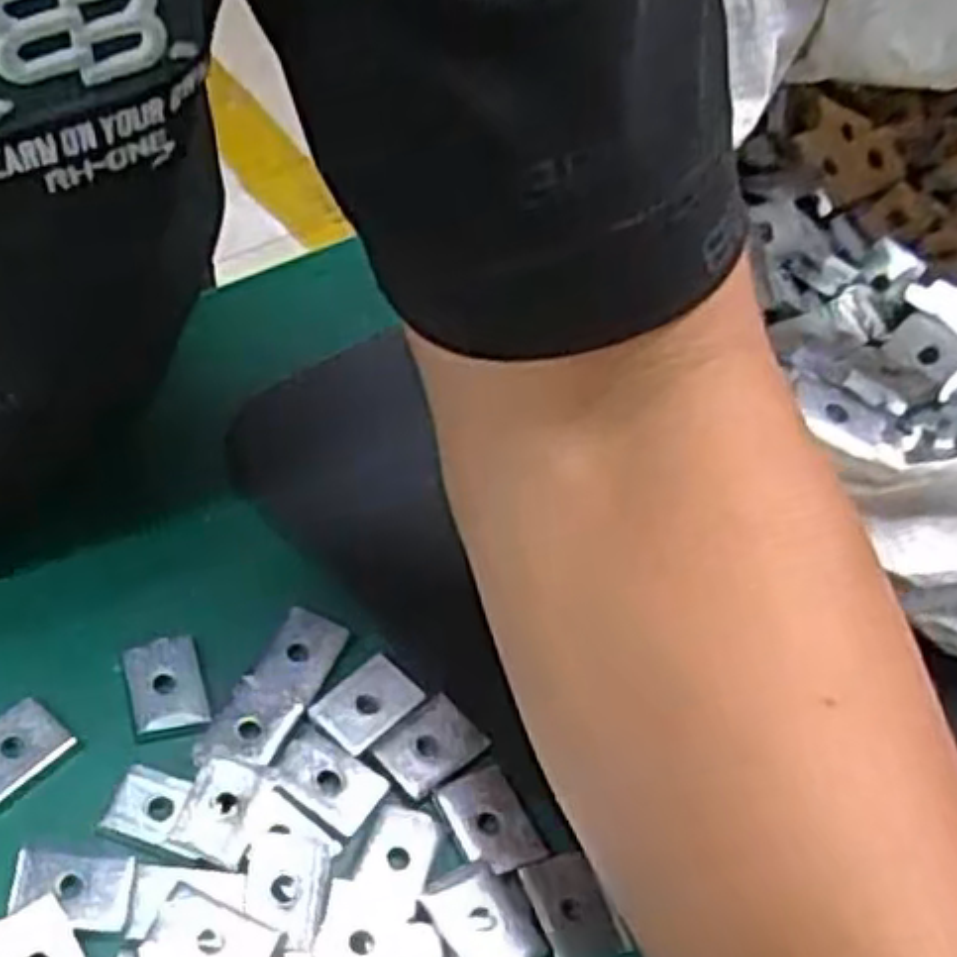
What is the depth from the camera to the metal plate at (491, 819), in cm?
31.5
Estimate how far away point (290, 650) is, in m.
0.336
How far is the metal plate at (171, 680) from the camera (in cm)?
33.1
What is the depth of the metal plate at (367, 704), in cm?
33.0
